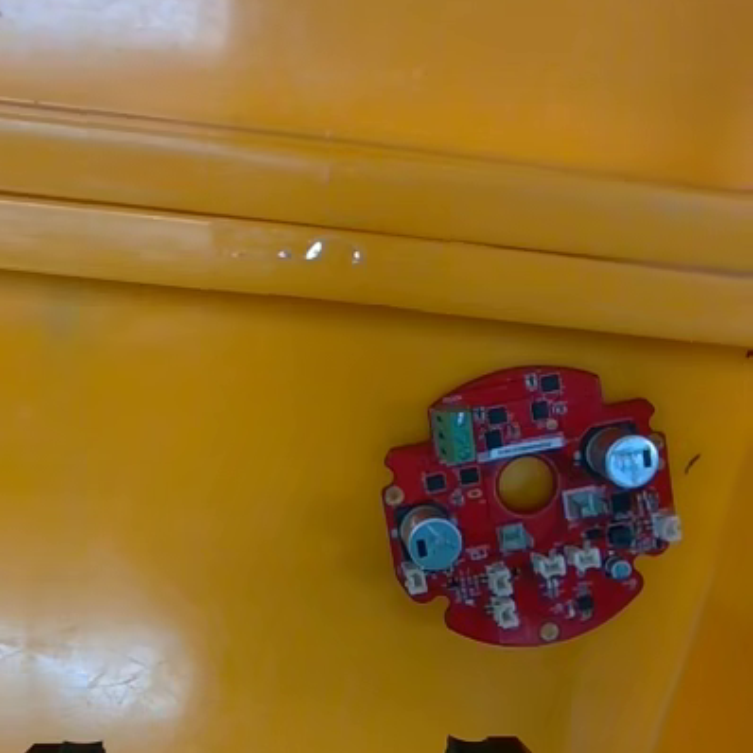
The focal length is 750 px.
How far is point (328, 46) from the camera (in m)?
0.201
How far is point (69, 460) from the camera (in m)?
0.235
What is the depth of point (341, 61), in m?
0.203
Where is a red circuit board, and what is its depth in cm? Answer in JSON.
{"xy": [596, 534], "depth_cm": 23.4}
